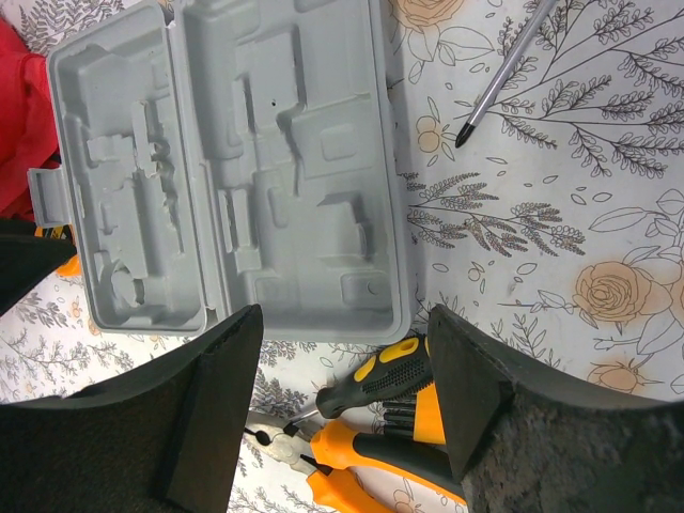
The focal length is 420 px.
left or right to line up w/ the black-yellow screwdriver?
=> Right
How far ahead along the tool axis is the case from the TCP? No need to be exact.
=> 11 cm
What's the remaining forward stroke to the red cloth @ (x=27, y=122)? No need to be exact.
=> 21 cm
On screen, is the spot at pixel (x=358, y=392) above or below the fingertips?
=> Below
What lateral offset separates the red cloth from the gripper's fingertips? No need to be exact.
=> Left: 25 cm
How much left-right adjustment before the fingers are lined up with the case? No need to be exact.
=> Left: 7 cm
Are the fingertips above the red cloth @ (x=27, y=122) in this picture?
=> No
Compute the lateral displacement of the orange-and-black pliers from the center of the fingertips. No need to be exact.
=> Left: 1 cm
